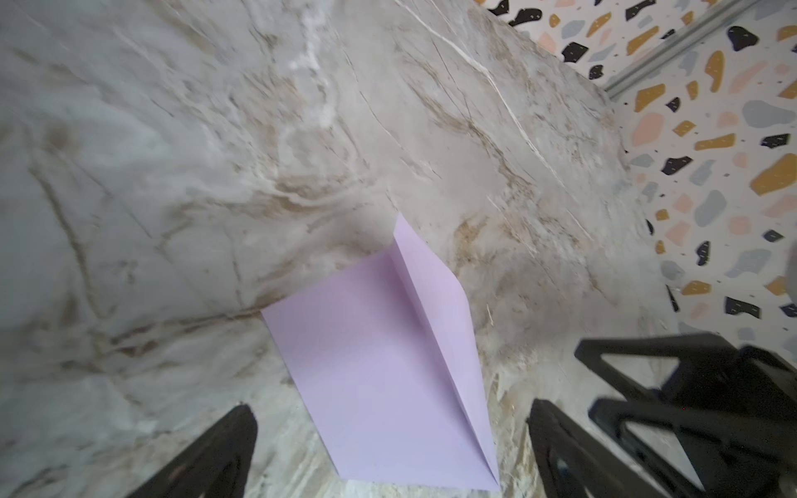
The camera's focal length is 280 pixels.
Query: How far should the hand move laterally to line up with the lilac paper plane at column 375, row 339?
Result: Best guess: 1.1cm left.
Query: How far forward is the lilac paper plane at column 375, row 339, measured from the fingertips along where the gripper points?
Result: 9.1cm more.
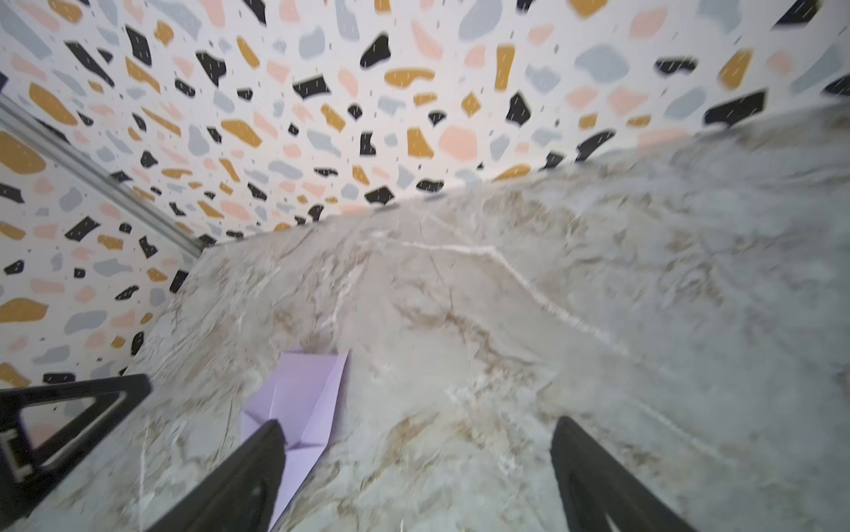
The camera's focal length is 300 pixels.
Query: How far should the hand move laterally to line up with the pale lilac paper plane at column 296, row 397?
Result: Best guess: 15.3cm left.
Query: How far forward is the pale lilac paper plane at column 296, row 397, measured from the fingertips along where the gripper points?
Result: 20.7cm more.
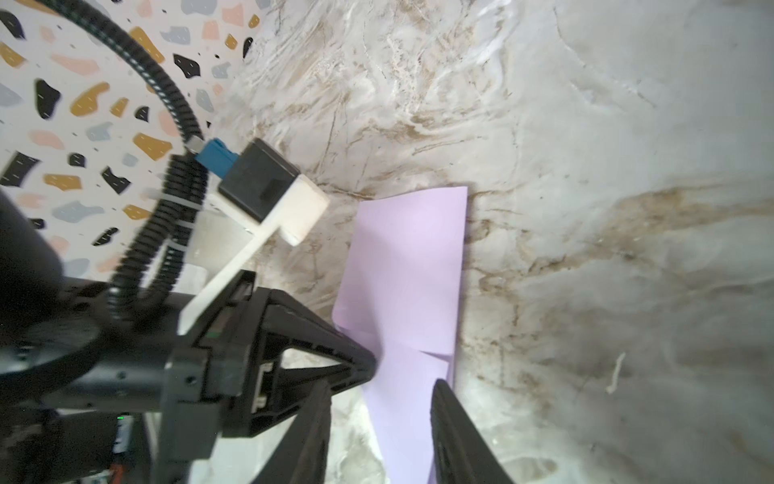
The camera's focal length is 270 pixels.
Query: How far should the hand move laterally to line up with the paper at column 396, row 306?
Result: Best guess: 1.2cm right.
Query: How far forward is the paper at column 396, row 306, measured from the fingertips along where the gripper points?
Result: 8.8cm more.
